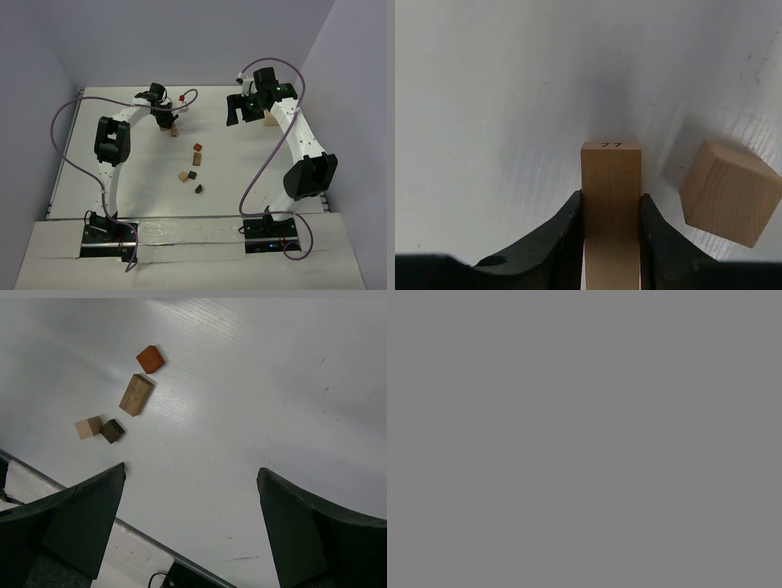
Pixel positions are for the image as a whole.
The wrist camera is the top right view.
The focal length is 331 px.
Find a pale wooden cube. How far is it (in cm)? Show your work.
Location: (732, 193)
Edge pixels: (688, 173), (772, 214)
Span in pixels = √((772 - 688)² + (214 - 173)²) = 93 px
Physical span ≈ 3.8 cm
Distance = focal length · physical span / span in pixels = 331 · 3.8 / 93 = 13.5 cm
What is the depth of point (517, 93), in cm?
14.7
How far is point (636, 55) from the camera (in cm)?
13.8
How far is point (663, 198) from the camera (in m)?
0.157
